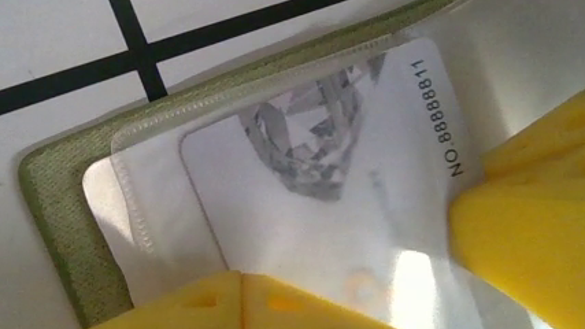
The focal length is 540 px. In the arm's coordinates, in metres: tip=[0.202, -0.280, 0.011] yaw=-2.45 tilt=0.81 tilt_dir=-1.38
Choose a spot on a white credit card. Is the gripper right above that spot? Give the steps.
White credit card: at (339, 170)
Spot straight below the gripper: (223, 300)
Offset right in the image ≈ 0.018 m
Offset up in the image ≈ 0.023 m
Image right, in the arm's axes = (cos(yaw), sin(yaw)) = (cos(-2.45), sin(-2.45)) = (-0.770, -0.638)
Image up, in the arm's axes = (-sin(yaw), cos(yaw)) = (0.638, -0.770)
Move = offset right × image right + offset up × image up = 0.018 × (-0.770, -0.638) + 0.023 × (0.638, -0.770) = (0.001, -0.029) m
Target = tip + move = (0.202, -0.280) + (0.001, -0.029) = (0.203, -0.309) m
Length of the move = √(0.001² + (-0.029)²) = 0.029 m
Lined up (within 0.02 m)? 0.029 ≥ 0.02, so no
